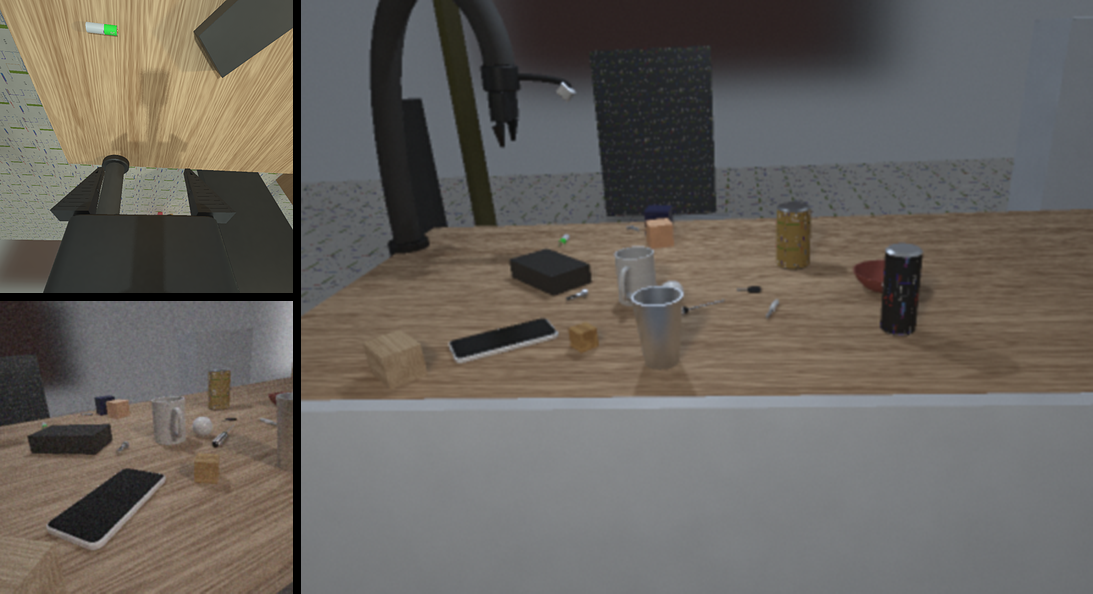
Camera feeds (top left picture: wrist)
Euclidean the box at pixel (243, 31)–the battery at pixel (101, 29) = 22.1 centimetres
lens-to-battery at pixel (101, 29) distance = 25.5 centimetres
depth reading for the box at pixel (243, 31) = 23.7 centimetres
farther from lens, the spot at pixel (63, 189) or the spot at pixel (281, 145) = the spot at pixel (63, 189)
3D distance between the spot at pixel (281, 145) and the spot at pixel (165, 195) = 178.1 centimetres
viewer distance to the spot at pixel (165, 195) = 211.7 centimetres
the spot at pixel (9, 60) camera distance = 91.9 centimetres
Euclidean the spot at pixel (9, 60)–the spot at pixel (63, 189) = 152.7 centimetres
